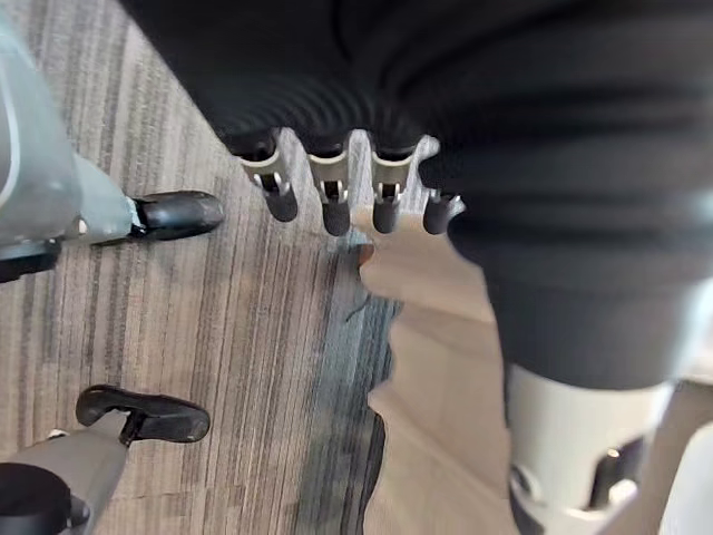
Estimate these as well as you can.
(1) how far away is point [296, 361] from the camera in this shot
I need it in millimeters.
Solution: 622mm.
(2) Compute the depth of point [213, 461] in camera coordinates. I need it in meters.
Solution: 0.593m.
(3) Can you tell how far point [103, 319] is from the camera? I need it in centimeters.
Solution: 50.5cm.
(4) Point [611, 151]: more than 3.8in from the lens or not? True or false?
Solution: False.
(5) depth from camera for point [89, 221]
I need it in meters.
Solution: 0.283m.
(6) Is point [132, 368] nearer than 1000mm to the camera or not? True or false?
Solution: True.
